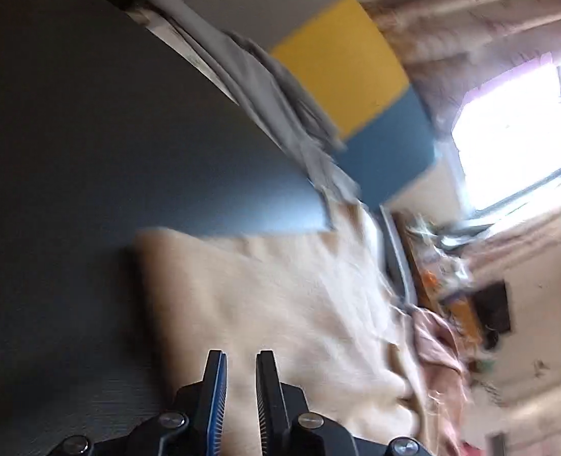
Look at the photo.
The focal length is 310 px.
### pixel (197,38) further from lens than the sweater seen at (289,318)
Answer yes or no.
Yes

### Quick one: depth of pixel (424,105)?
40.6 inches

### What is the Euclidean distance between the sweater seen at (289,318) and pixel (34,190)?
7.7 inches

